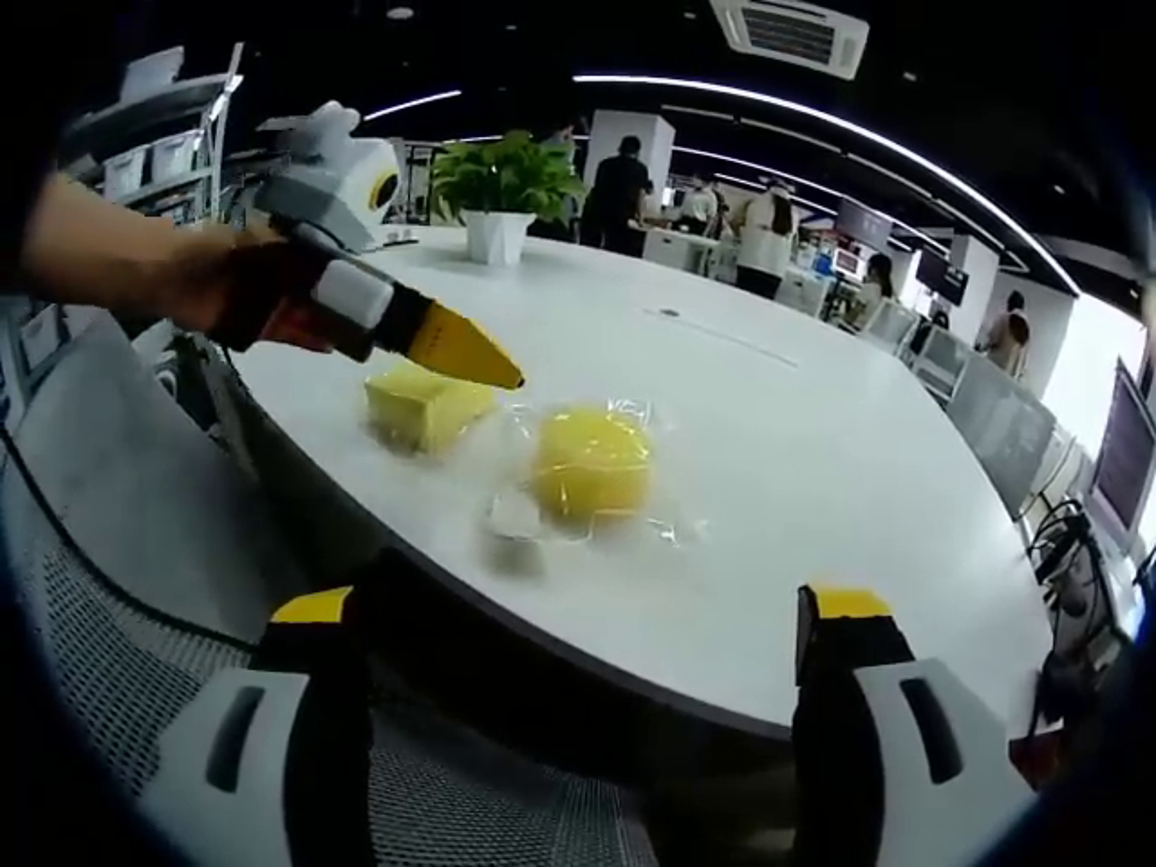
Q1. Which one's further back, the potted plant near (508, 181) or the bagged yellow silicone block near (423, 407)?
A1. The farther one is the potted plant.

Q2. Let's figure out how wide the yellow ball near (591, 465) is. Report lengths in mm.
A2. Around 71 mm, I'd say.

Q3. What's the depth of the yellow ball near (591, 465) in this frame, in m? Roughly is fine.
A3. It's 0.22 m away.

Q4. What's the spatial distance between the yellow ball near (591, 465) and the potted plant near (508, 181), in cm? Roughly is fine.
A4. Roughly 71 cm.

